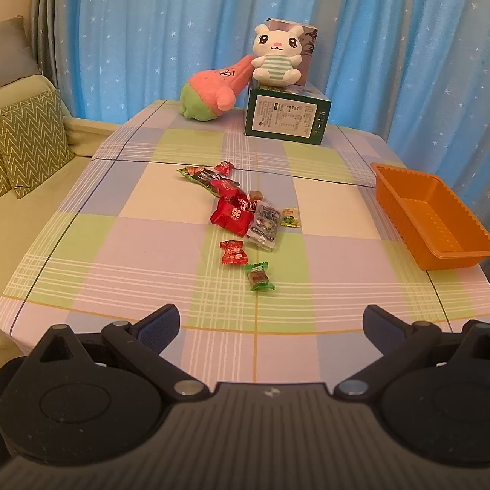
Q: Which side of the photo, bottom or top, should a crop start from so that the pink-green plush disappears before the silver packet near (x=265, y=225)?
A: top
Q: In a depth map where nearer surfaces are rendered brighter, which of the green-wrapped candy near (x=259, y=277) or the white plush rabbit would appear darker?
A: the white plush rabbit
